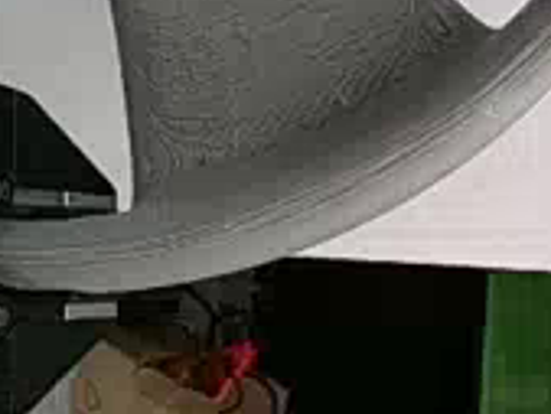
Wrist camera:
- far object point [451, 86] vs point [513, 213]: Point [513, 213].
- far object the wheel at pixel [357, 158] vs point [425, 366]: Point [425, 366].
- far object point [27, 278] vs point [27, 73]: Point [27, 73].
- point [474, 89] depth (from camera): 4.8 in.
- distance from the wheel at pixel [357, 158] to point [425, 366]: 46.2 in.
- point [291, 207] depth estimate: 5.0 in.
